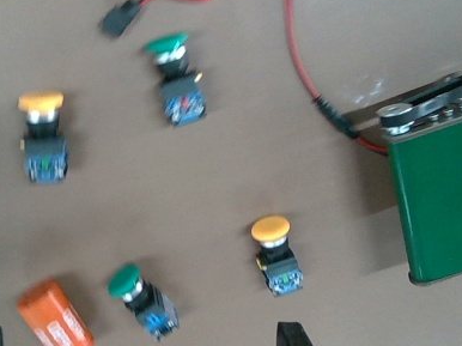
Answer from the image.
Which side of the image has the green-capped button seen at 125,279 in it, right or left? left
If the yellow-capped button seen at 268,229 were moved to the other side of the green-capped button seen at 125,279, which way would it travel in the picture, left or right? left
